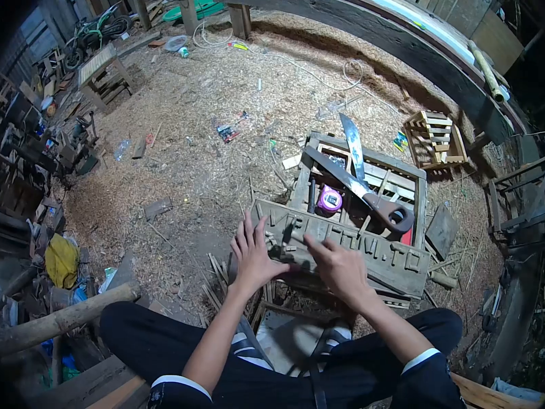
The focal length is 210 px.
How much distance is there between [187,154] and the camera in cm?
99.0

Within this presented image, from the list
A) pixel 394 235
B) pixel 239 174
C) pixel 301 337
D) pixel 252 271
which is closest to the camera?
pixel 252 271

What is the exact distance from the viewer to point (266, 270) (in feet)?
1.36

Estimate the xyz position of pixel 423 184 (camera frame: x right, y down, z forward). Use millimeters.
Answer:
(458, -66, 519)

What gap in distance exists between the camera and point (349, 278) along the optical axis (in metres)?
0.33

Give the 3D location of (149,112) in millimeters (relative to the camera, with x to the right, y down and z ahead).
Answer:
(-789, -586, 1076)

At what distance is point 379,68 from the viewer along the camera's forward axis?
1045 millimetres

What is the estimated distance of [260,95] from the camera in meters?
1.06

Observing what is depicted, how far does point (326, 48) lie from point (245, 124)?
0.83m

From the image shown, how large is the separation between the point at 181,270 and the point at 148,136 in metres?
0.78

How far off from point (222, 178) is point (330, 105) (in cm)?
69.9

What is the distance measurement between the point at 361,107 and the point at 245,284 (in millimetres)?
1125

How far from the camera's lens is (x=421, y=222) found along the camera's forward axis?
48.8cm

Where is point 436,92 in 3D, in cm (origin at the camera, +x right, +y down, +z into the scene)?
(112.8, -80.5, 97.1)

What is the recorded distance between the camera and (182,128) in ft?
3.37

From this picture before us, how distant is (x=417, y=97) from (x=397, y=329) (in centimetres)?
136.7

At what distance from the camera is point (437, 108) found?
967 millimetres

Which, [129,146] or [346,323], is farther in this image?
[129,146]

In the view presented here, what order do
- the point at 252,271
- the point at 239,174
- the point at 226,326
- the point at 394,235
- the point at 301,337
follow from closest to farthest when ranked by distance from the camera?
1. the point at 226,326
2. the point at 252,271
3. the point at 394,235
4. the point at 301,337
5. the point at 239,174

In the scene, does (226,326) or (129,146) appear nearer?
(226,326)

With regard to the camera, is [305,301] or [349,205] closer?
[349,205]

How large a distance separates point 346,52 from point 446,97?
798 mm

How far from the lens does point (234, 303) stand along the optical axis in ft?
1.17
